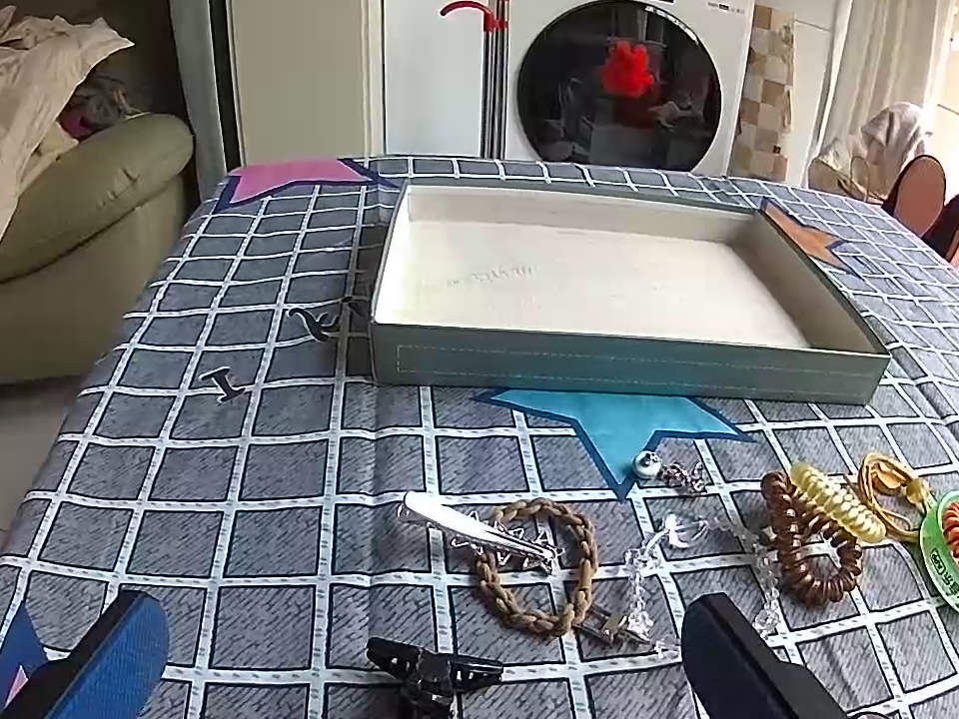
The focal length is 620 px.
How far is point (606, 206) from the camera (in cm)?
44.7
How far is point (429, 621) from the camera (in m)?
0.207
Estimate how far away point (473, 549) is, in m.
0.232
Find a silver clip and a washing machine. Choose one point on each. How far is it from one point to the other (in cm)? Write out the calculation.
Silver clip: at (463, 527), depth ≈ 23.4 cm
Washing machine: at (628, 36), depth ≈ 114.2 cm
Offset in the image plane ≈ 101.4 cm
Depth offset = 114.2 - 23.4 = 90.8 cm
Distance = √(offset in the image plane² + depth offset²) = √(101.4² + 90.8²) = 136.1 cm
